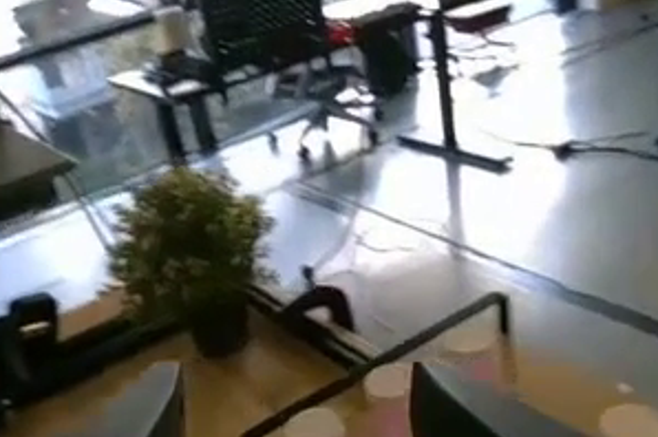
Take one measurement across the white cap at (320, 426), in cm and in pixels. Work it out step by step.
Real size ≈ 2.9 cm
Edge pixels: (283, 430), (342, 424)
Size in pixels = √((342 − 283)² + (430 − 424)²) = 59 px
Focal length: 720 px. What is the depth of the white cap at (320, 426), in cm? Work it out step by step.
Distance from the camera = focal length × real size ÷ size in pixels = 720 × 2.9 ÷ 59 = 35.4 cm
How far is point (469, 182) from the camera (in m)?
3.159
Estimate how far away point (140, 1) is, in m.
3.811
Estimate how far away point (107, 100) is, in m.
3.838
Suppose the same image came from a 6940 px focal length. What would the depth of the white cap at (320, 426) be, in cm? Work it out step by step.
Distance from the camera = focal length × real size ÷ size in pixels = 6940 × 2.9 ÷ 59 = 341.1 cm
